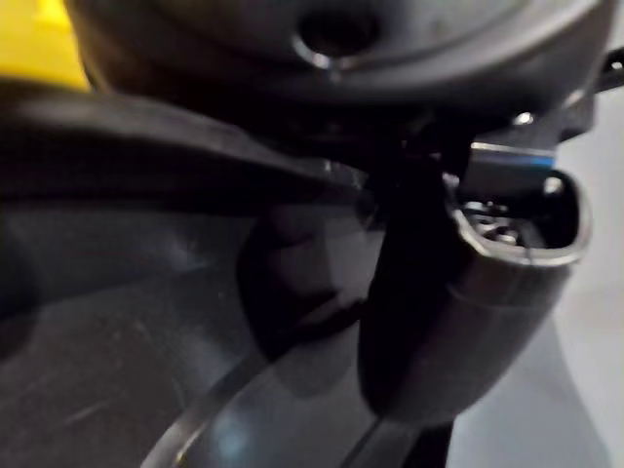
Question: Which of the surface at (477, 381) and the surface at (49, 283) is the camera farther from?
Answer: The surface at (477, 381).

Question: What is the depth value of the surface at (463, 56), in m?
Answer: 0.042 m.

Question: The surface at (38, 31) — depth, in m?
Answer: 0.085 m.

Question: Camera distance of the surface at (215, 326), in m?
Answer: 0.061 m.

Question: How much distance separates the camera from the surface at (115, 243), in m?
Answer: 0.048 m.

Question: Please determine how far apart the surface at (49, 283) and the surface at (463, 56) are. In m, please.
Answer: 0.069 m.

Question: What distance is there between the surface at (425, 72) and the surface at (115, 243), in m?
Answer: 0.056 m.

